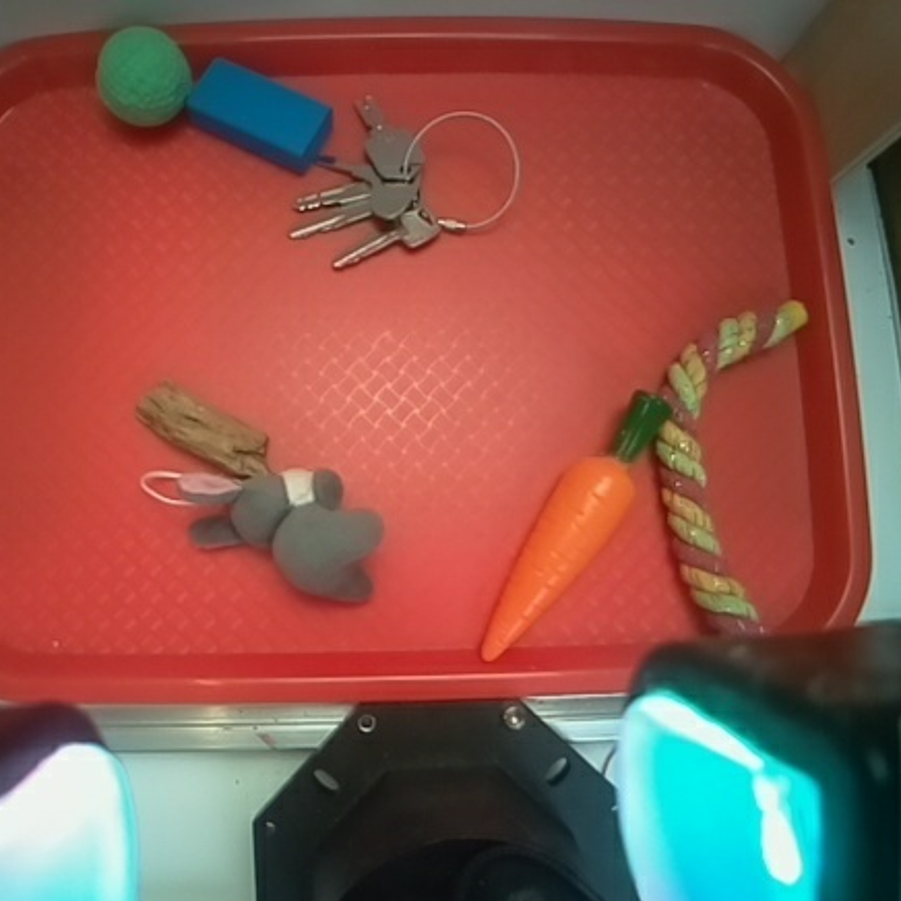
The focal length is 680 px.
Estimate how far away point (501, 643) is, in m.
0.28
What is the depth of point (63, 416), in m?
0.30
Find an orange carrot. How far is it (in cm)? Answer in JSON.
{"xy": [565, 544], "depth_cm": 27.8}
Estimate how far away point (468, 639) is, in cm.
29.8
